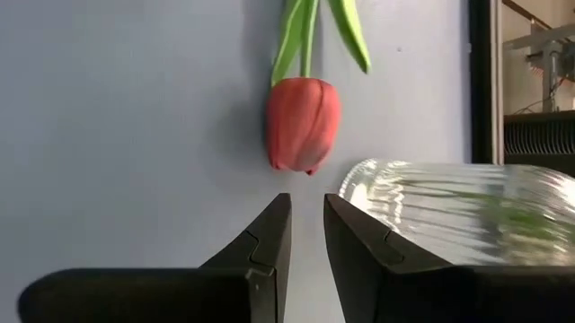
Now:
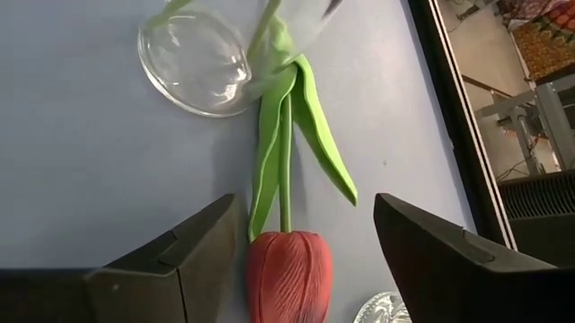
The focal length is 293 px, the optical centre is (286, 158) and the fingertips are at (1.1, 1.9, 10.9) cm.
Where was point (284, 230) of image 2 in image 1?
[303, 74]
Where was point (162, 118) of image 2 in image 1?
out of view
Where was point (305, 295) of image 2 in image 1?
[314, 127]
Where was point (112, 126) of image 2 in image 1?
out of view
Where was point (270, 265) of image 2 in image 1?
[289, 100]
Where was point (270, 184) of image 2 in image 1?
[294, 42]
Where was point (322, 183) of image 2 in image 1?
[339, 49]
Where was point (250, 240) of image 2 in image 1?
[271, 86]
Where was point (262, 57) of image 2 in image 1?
out of view
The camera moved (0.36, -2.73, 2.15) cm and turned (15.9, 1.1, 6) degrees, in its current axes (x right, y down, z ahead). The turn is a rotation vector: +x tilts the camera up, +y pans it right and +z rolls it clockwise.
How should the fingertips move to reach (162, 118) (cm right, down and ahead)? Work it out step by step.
In image 1: out of view, so can't triangulate
Estimated depth ~ 11.9 cm
Right of the camera = (x - centre x) * depth / focal length = (162 - 286) * 11.9 / 293 = -5.0 cm
Down from the camera = (y - centre y) * depth / focal length = (118 - 158) * 11.9 / 293 = -1.6 cm
Offset = (right, down, depth) - fingertips = (-5.0, -1.6, 11.9) - (1.1, 1.9, 10.9) = (-6.1, -3.5, 1.0) cm
Would closing now pinch that exact spot? no
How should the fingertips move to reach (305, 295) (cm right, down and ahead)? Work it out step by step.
In image 1: (314, 127)
Lens distortion: small
Without the rotation = (314, 127) rotated by (-15.9, -1.1, -6) degrees = (309, 206)
Shift in y = 206 - 295 = -89 px
Pixels from centre = 206 - 158 = 48 px
Depth = (focal length * move down - pixels from centre * move ahead) / shift = (293 * (-2.73) - 48 * 2.15) / (-89) = (-799.89 - 103.2) / (-89) = -903.09 / (-89) = 10.1 cm
Right of the camera = (x - centre x) * depth / focal length = (305 - 286) * 10.1 / 293 = 0.7 cm
Down from the camera = (y - centre y) * depth / focal length = (295 - 158) * 10.1 / 293 = 4.7 cm
Offset = (right, down, depth) - fingertips = (0.7, 4.7, 10.1) - (1.1, 1.9, 10.9) = (-0.4, 2.8, -0.8) cm
Would closing now pinch that exact spot? no
